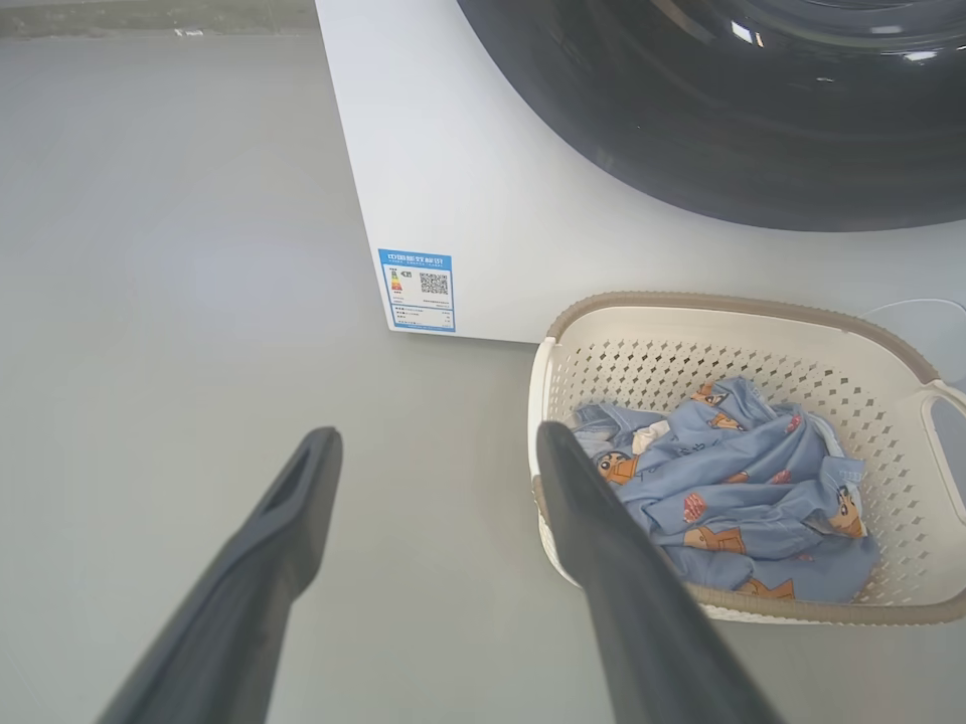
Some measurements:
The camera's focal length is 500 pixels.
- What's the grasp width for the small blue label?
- 6.4 cm
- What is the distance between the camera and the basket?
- 43.7 cm
